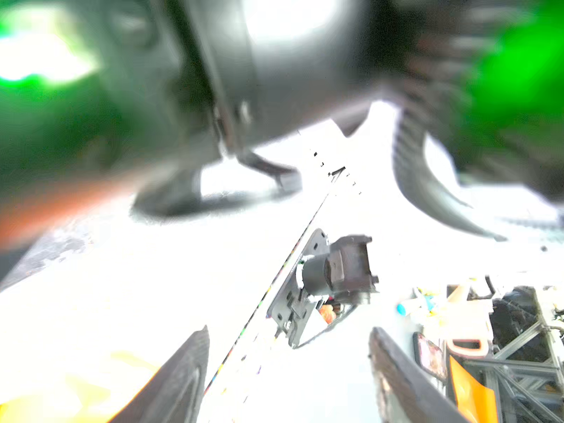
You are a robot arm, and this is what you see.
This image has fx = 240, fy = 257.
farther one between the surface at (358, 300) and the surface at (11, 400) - the surface at (358, 300)
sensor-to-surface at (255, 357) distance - 32.4 centimeters
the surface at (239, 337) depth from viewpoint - 31.5 centimeters
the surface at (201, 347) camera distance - 8.8 centimeters
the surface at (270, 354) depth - 33.8 centimeters
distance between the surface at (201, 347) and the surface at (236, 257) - 25.9 centimeters
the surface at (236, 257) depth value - 34.4 centimeters
